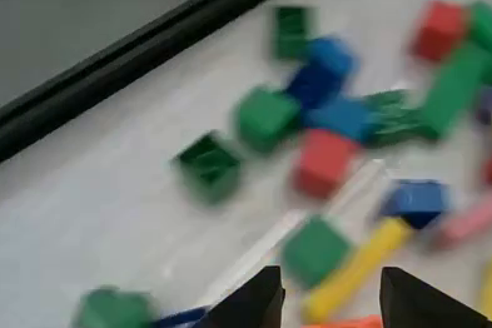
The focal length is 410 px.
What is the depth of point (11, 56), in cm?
28.7
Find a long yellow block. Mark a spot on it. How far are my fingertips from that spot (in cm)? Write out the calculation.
Where the fingertips would meet: at (321, 288), depth: about 11.0 cm
Long yellow block: at (334, 291), depth: about 22.6 cm
Forward = object depth - fingertip depth = 22.6 - 11.0 = 11.6 cm
Right of the fingertips: about 1.8 cm
Down from the fingertips: about 2.2 cm
Total distance = sqrt(forward^2 + right^2 + down^2) = sqrt(11.6^2 + 1.8^2 + 2.2^2) = 11.9 cm
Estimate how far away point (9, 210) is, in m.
0.251
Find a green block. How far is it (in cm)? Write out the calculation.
Pixel: (318, 247)
Opposite edges: (293, 274), (334, 231)
Apparent size = sqrt((334 - 293)^2 + (274 - 231)^2) = 59 px
True size: about 3.5 cm
Distance = focal length * true size / apparent size = 410 * 3.5 / 59 = 24.3 cm
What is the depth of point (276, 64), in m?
0.310
